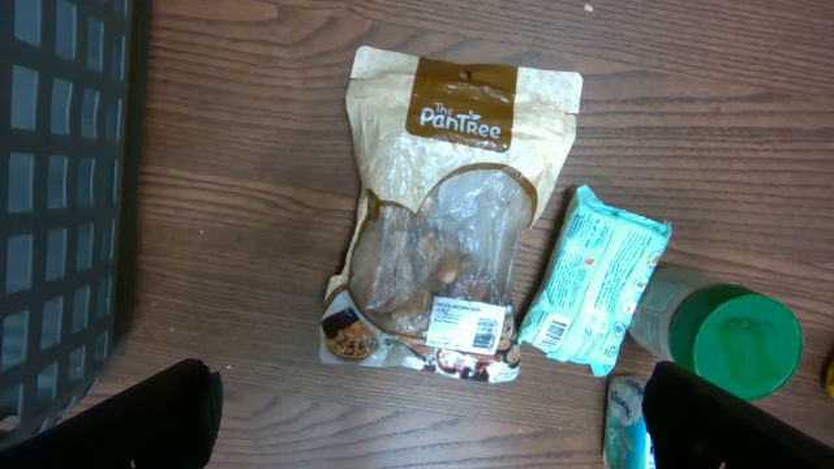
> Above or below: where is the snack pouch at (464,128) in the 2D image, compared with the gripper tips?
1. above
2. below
1
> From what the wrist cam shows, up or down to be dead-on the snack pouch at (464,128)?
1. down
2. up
2
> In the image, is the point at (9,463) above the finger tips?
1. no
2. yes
1
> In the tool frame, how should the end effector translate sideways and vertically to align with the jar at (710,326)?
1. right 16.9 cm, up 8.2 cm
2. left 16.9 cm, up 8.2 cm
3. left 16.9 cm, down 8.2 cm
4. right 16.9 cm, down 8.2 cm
4
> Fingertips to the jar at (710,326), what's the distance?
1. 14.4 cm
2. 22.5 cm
2
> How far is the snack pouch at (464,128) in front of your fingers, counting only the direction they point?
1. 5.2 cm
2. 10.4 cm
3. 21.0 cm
3
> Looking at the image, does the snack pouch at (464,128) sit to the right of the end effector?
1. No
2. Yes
2
